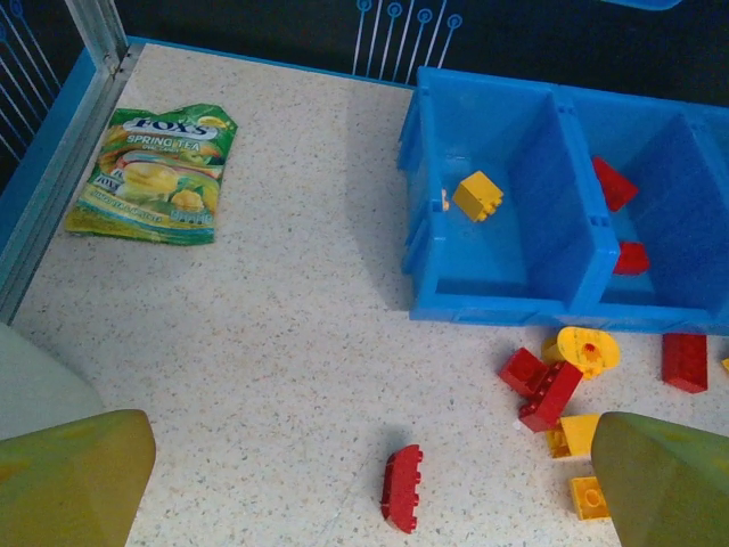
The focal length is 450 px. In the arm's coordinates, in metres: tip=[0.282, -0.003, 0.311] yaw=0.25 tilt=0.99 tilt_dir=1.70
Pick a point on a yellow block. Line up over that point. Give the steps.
Yellow block: at (476, 196)
Going straight down, the gripper lands at: (304, 494)
Gap right in the picture ≈ 0.160 m
Gap up in the picture ≈ 0.290 m
Picture right, in the arm's axes = (cos(yaw), sin(yaw)) = (cos(0.25), sin(0.25)) = (0.969, 0.247)
Picture up, in the arm's axes = (-sin(yaw), cos(yaw)) = (-0.247, 0.969)
Move = gap right × picture right + gap up × picture up = 0.160 × (0.969, 0.247) + 0.290 × (-0.247, 0.969) = (0.083, 0.321) m
Target = tip + move = (0.282, -0.003) + (0.083, 0.321) = (0.365, 0.318) m
Distance to move = √(0.083² + 0.321²) = 0.332 m
Lined up to begin with (within 0.02 m)? 0.332 ≥ 0.02, so no
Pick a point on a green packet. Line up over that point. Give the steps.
Green packet: at (153, 185)
Going straight down, the gripper lands at: (304, 494)
Gap right in the picture ≈ -0.169 m
Gap up in the picture ≈ 0.265 m
Picture right, in the arm's axes = (cos(yaw), sin(yaw)) = (cos(0.25), sin(0.25)) = (0.969, 0.247)
Picture up, in the arm's axes = (-sin(yaw), cos(yaw)) = (-0.247, 0.969)
Move = gap right × picture right + gap up × picture up = -0.169 × (0.969, 0.247) + 0.265 × (-0.247, 0.969) = (-0.229, 0.215) m
Target = tip + move = (0.282, -0.003) + (-0.229, 0.215) = (0.053, 0.212) m
Distance to move = √((-0.229)² + 0.215²) = 0.314 m
Lined up to begin with (within 0.02 m)? 0.314 ≥ 0.02, so no
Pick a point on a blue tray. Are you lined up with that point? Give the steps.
Blue tray: at (535, 264)
Going straight down, the gripper lands at: (304, 494)
Gap right in the picture ≈ 0.221 m
Gap up in the picture ≈ 0.218 m
Picture right, in the arm's axes = (cos(yaw), sin(yaw)) = (cos(0.25), sin(0.25)) = (0.969, 0.247)
Picture up, in the arm's axes = (-sin(yaw), cos(yaw)) = (-0.247, 0.969)
Move = gap right × picture right + gap up × picture up = 0.221 × (0.969, 0.247) + 0.218 × (-0.247, 0.969) = (0.160, 0.266) m
Target = tip + move = (0.282, -0.003) + (0.160, 0.266) = (0.442, 0.263) m
Distance to move = √(0.160² + 0.266²) = 0.310 m
Lined up (within 0.02 m)? 0.310 ≥ 0.02, so no
